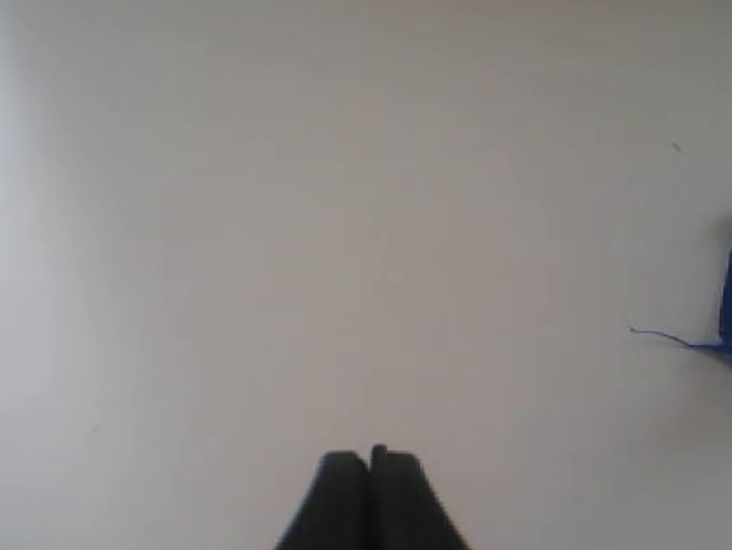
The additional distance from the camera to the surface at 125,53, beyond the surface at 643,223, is 113 mm.
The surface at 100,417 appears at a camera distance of 285 mm.
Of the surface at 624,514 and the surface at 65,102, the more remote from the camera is the surface at 65,102.
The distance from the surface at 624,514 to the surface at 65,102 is 330 mm.
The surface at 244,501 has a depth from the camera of 261 mm.
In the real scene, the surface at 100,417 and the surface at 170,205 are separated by 116 mm, point to point.
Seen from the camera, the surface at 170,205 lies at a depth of 371 mm.
